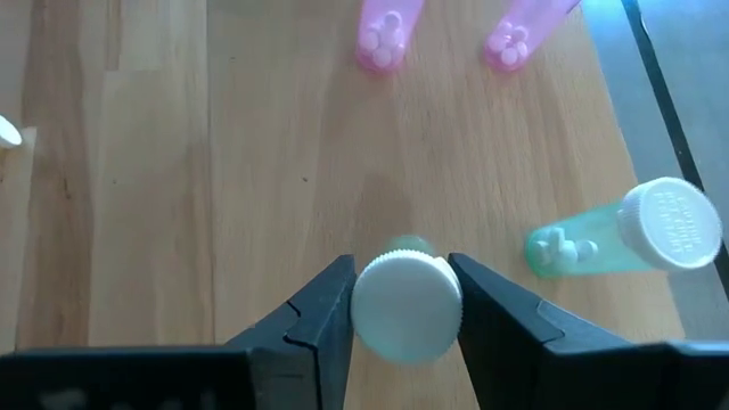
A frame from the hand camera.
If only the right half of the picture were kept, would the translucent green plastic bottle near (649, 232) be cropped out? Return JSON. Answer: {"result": "no"}
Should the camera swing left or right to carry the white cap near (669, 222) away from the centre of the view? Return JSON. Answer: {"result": "left"}
